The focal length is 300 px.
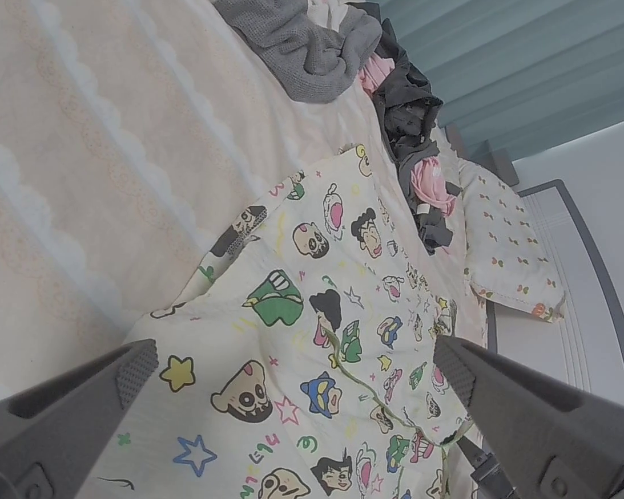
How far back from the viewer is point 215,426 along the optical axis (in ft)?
0.569

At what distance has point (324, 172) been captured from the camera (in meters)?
0.326

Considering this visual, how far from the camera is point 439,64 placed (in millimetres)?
1222

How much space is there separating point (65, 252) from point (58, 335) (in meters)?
0.043

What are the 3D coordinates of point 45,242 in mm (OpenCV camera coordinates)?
(-135, 2, 118)

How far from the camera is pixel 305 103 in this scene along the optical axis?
13.33 inches

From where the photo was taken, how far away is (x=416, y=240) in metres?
0.519

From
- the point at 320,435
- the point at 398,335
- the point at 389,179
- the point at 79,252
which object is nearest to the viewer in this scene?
the point at 79,252

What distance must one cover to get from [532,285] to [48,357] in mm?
1085

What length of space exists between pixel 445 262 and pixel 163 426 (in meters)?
0.664

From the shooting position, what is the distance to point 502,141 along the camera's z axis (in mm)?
1467

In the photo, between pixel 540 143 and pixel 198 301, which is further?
pixel 540 143

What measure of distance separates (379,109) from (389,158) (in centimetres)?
10.0

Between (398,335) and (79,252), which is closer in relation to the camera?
(79,252)

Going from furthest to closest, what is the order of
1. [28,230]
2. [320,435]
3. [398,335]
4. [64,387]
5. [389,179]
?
[389,179], [398,335], [320,435], [28,230], [64,387]

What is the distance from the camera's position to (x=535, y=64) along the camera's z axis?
106.9 cm

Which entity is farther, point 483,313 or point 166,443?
point 483,313

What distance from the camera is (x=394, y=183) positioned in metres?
0.514

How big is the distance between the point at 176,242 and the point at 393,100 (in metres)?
0.489

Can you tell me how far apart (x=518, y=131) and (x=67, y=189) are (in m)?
1.903

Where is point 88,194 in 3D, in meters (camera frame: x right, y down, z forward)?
(-0.128, -0.027, 0.140)

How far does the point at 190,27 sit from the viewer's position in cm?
20.9

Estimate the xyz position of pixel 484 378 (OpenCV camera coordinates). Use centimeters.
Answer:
(4.5, 3.5, 7.1)
